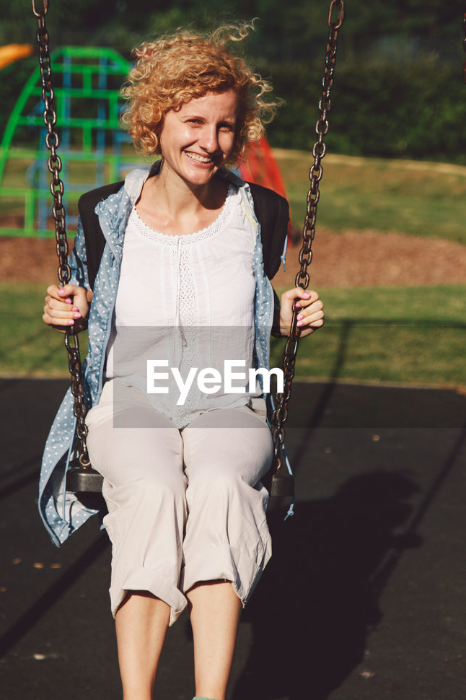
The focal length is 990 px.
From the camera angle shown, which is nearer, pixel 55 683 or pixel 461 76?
pixel 55 683

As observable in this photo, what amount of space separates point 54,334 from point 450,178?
12.6 m

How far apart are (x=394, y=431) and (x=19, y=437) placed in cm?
204

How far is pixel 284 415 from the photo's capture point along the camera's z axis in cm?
244

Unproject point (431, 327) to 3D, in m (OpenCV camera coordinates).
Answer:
(1.61, -0.18, 8.09)

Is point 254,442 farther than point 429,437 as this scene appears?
No

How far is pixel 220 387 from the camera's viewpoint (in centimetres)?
255

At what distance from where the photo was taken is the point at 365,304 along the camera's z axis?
904 cm

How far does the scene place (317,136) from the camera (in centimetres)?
245

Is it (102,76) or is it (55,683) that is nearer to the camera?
(55,683)

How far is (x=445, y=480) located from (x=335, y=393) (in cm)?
155

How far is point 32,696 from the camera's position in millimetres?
2751

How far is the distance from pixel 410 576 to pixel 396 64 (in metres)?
20.2

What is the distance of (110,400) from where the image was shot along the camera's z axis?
2.58 m

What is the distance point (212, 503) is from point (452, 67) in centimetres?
2114

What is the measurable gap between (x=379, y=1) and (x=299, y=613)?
32.7 metres

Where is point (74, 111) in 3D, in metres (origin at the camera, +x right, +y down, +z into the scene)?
(-3.60, -5.41, 22.50)

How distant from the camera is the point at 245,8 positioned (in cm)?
3631

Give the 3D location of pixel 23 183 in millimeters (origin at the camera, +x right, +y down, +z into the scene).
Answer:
(-3949, -3132, 18613)

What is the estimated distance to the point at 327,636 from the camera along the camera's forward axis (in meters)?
3.18

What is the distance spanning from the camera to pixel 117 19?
1590 inches

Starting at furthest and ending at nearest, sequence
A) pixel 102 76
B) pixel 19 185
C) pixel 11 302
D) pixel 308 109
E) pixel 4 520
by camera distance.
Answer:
pixel 308 109
pixel 19 185
pixel 102 76
pixel 11 302
pixel 4 520

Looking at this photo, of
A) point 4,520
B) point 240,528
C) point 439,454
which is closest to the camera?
point 240,528
